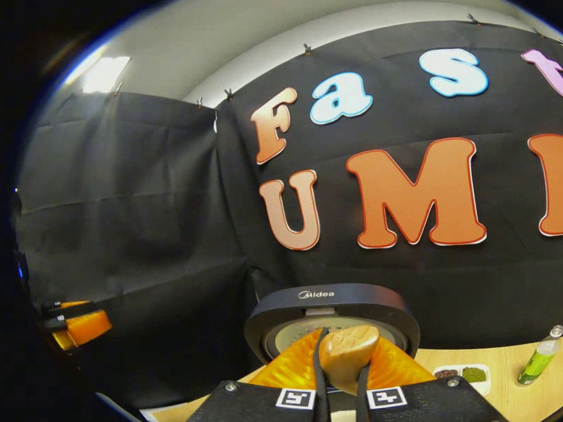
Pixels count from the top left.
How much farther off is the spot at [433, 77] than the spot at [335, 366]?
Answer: 34.2 centimeters
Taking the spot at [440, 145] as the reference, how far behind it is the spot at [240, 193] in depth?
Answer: 63.4 centimeters
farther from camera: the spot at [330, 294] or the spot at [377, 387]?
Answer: The spot at [330, 294]
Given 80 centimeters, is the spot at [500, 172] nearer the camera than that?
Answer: Yep
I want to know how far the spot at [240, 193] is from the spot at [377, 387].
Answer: 105.2 centimeters
